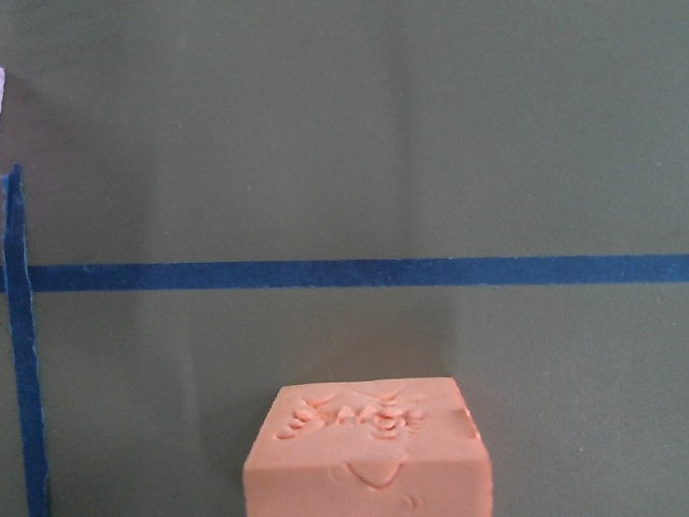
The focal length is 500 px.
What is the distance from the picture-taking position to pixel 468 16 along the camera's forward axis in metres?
0.166

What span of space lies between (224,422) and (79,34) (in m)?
0.144

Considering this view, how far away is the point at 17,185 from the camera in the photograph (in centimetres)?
17.6

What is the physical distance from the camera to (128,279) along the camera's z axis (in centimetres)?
17.7

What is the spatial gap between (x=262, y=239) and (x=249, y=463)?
7.7cm

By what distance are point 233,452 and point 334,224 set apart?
90 millimetres

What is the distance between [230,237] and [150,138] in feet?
0.142

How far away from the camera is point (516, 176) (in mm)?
170

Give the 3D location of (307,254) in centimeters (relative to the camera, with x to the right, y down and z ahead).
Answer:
(-1.3, -0.1, 17.5)

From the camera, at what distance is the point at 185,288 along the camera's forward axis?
177 mm

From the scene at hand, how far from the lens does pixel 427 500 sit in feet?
0.392

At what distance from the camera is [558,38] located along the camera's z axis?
166mm

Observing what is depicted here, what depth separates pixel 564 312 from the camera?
6.84 inches

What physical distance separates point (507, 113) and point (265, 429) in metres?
0.127

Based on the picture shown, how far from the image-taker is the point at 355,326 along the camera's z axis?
0.177 meters

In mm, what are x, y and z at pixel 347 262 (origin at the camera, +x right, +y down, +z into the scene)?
(1, 1, 175)

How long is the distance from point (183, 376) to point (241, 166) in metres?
0.078

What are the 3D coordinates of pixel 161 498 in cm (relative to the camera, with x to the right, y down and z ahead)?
(-6.7, 8.8, 18.4)
